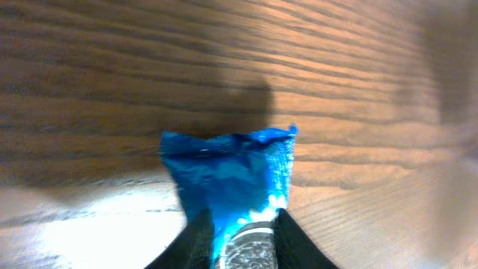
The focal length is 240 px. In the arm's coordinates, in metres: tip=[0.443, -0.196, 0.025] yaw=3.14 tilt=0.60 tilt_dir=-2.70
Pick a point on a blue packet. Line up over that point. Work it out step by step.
Blue packet: at (229, 169)
Spot straight below the gripper: (238, 220)
Error right in the picture ~ 0.002 m
Error up in the picture ~ 0.019 m
Picture right, in the arm's axes = (cos(yaw), sin(yaw)) = (cos(3.14), sin(3.14)) = (-1.000, 0.002)
Picture up, in the arm's axes = (-sin(yaw), cos(yaw)) = (-0.002, -1.000)
Move = error right * picture right + error up * picture up = 0.002 * (-1.000, 0.002) + 0.019 * (-0.002, -1.000) = (-0.002, -0.019) m
Goal = tip + move = (0.443, -0.196) + (-0.002, -0.019) = (0.441, -0.215) m
Distance to move = sqrt((-0.002)**2 + (-0.019)**2) = 0.019 m
Lined up already (within 0.02 m)? 0.019 < 0.02, so yes
